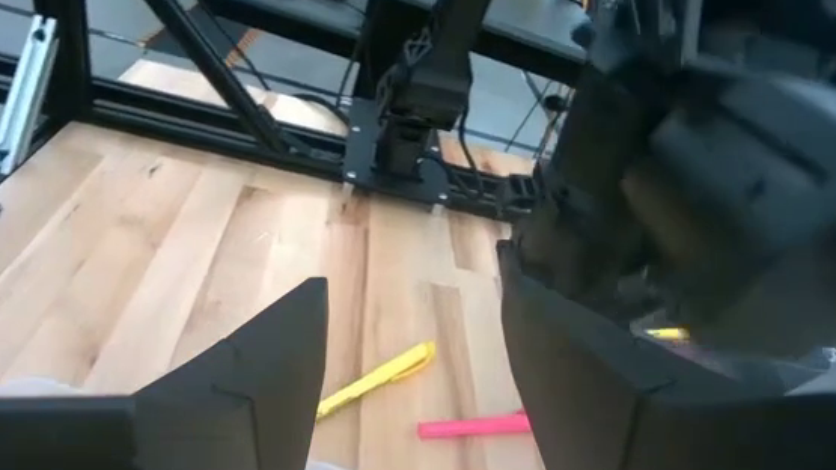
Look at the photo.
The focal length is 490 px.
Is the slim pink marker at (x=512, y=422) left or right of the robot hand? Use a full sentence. In the photo, the slim pink marker at (x=512, y=422) is found to the right of the gripper.
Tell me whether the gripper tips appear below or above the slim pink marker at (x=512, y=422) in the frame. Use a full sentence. The gripper tips appear above the slim pink marker at (x=512, y=422) in the frame.
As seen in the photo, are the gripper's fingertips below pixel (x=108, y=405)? No.
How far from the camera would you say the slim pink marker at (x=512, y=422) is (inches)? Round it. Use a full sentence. From where the picture was taken, the slim pink marker at (x=512, y=422) is about 15 inches away.
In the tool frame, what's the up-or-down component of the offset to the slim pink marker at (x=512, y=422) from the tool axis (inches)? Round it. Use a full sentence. According to the wrist camera, the slim pink marker at (x=512, y=422) sits relative to the claw's center line at 9 inches down.
